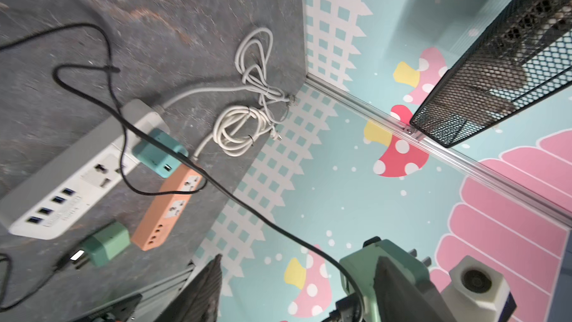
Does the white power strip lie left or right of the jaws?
Left
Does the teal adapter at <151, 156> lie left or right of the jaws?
Left
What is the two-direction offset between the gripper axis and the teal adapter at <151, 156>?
0.166 m left, 0.026 m down
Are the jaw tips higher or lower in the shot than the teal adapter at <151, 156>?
Lower
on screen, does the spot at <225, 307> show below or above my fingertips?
Below
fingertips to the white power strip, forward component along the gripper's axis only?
0.100 m
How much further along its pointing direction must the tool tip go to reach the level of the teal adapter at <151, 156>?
0.153 m
